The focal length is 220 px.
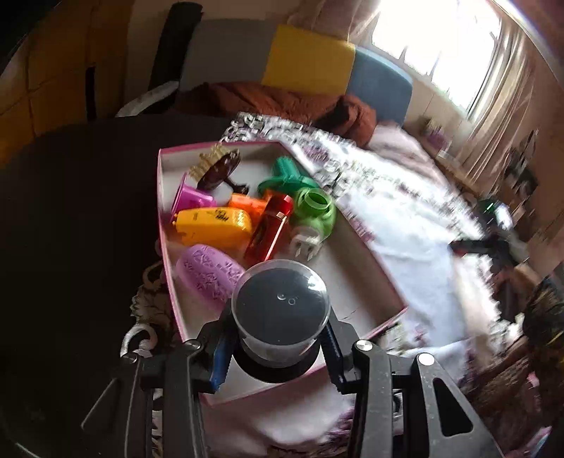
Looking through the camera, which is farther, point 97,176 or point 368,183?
point 368,183

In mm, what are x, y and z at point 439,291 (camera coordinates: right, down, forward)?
(244, 68, 255)

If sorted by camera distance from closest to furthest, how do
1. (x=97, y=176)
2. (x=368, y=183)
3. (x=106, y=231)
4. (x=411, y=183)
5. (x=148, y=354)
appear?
(x=148, y=354) < (x=106, y=231) < (x=97, y=176) < (x=368, y=183) < (x=411, y=183)

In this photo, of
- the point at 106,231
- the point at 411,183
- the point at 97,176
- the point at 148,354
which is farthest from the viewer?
the point at 411,183

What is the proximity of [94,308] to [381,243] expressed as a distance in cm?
34.2

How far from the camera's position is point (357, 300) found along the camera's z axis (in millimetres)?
206

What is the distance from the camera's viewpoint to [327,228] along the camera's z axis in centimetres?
21.7

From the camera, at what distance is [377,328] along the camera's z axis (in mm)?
177

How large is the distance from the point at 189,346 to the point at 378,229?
0.293 meters

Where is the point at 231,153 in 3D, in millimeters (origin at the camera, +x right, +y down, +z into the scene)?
(-49, -99, 213)

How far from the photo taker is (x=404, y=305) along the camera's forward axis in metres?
0.178

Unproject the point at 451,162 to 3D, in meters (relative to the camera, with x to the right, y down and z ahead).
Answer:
(1.111, -0.534, 0.979)

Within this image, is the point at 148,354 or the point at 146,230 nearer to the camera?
the point at 148,354

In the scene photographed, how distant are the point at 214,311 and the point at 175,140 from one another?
0.318 meters

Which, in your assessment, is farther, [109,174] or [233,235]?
[109,174]

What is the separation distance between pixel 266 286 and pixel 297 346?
0.095 ft

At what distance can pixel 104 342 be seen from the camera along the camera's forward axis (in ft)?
0.403

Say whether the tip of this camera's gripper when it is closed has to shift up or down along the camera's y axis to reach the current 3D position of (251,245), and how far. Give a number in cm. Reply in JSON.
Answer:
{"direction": "up", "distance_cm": 3.6}

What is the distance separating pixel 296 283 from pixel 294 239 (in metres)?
0.113

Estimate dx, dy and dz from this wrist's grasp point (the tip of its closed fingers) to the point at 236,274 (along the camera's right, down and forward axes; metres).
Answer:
(-0.031, -0.013, 0.031)

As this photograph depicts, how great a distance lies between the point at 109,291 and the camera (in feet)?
0.495

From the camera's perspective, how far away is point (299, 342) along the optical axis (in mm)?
77

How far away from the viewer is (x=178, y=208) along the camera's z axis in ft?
0.614

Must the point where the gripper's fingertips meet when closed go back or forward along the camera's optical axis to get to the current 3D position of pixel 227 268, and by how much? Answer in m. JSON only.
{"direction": "forward", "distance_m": 0.032}

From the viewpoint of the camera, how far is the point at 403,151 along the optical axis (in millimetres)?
647

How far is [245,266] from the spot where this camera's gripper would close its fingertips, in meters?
0.076

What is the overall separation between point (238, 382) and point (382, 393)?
120 mm
